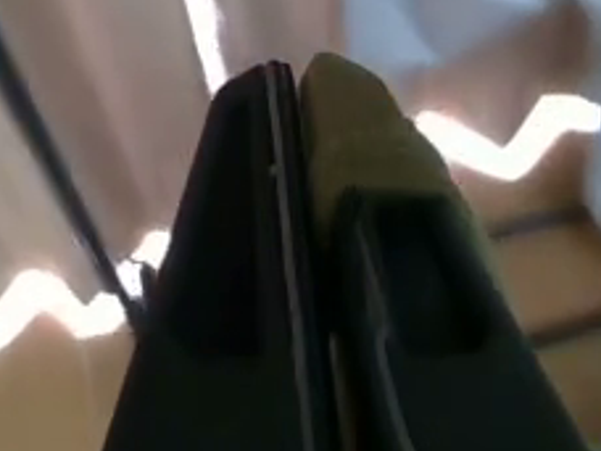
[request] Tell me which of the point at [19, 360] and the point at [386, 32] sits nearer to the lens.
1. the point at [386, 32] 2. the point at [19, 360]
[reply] 1. the point at [386, 32]
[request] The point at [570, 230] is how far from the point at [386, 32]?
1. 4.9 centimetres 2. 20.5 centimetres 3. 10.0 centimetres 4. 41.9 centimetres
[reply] 4. 41.9 centimetres
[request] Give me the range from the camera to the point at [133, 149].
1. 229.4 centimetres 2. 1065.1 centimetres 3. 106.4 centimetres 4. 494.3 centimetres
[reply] 3. 106.4 centimetres
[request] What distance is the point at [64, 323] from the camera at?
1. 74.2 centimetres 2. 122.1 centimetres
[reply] 2. 122.1 centimetres
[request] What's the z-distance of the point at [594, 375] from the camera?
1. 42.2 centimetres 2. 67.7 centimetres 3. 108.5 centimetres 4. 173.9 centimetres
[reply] 3. 108.5 centimetres
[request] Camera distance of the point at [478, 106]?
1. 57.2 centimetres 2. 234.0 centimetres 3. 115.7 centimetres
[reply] 3. 115.7 centimetres
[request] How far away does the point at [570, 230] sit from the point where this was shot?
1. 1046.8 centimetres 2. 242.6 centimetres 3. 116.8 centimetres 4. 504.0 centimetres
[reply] 3. 116.8 centimetres
